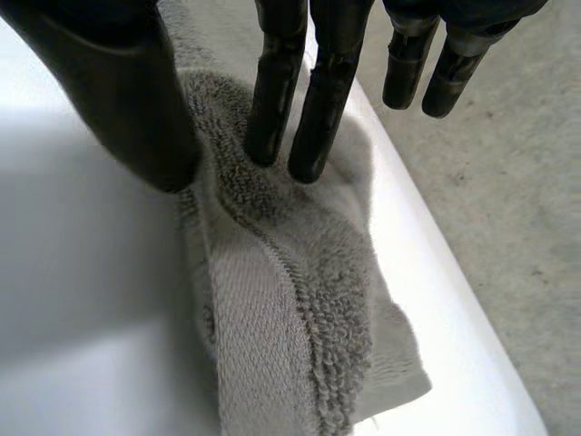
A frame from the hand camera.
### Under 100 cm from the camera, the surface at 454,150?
yes

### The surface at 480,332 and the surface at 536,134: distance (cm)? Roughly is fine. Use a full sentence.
The surface at 480,332 and the surface at 536,134 sit about 34 cm from each other.

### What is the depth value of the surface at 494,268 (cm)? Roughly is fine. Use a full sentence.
In this image, the depth of the surface at 494,268 is roughly 64 cm.

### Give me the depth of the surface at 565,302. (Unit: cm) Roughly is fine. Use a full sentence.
From the lens, the surface at 565,302 is about 58 cm away.

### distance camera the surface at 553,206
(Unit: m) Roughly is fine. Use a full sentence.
Relative to the camera, the surface at 553,206 sits at a depth of 0.59 m.

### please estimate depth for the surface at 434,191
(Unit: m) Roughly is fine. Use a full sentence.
Looking through the camera, the surface at 434,191 is about 0.68 m away.

